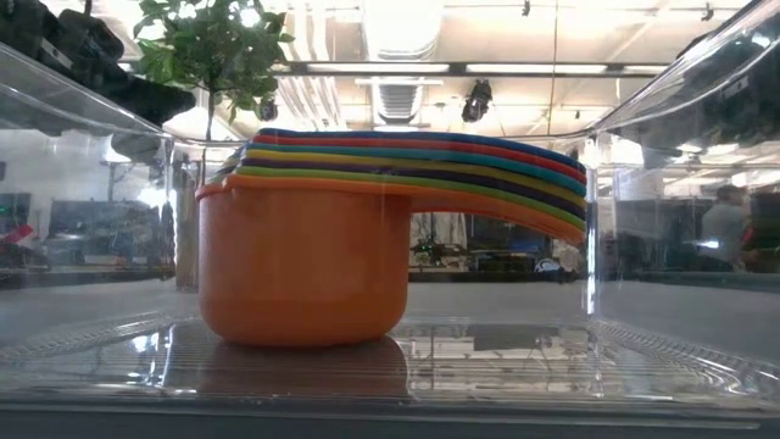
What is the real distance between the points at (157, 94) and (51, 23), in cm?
8.7
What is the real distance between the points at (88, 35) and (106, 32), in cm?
2.3
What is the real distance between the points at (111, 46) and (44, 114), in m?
0.099
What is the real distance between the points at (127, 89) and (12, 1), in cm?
13.6
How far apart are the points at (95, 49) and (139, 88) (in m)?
0.071
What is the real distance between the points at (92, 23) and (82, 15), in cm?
1.5
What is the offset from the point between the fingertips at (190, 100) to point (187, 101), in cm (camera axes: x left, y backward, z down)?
0.1, 0.6, 0.3
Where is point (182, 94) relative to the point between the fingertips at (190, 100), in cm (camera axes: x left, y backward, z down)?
0.5, 0.6, -0.4
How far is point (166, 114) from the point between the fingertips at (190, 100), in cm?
2.6
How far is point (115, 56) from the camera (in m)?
0.418
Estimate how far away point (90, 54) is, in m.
0.387
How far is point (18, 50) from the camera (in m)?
0.289
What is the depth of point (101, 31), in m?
0.390
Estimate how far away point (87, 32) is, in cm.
37.4
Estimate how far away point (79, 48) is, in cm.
37.3
